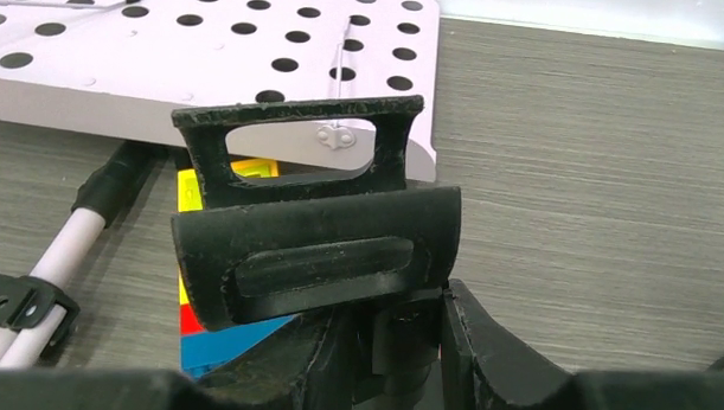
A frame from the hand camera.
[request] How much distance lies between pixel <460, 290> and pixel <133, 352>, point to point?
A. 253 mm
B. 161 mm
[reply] A.
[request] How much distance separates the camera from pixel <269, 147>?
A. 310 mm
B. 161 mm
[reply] A.
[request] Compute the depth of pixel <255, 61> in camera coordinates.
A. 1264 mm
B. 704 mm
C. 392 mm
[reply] C.
